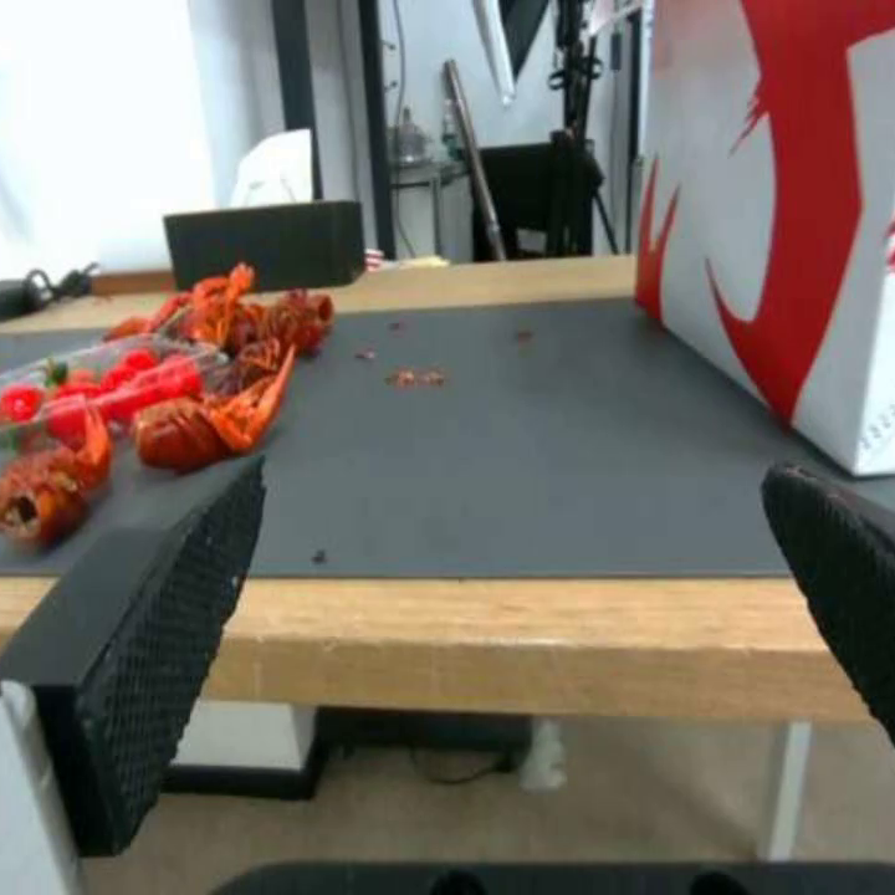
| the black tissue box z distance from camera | 75.4 centimetres |
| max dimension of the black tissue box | 24.1 centimetres |
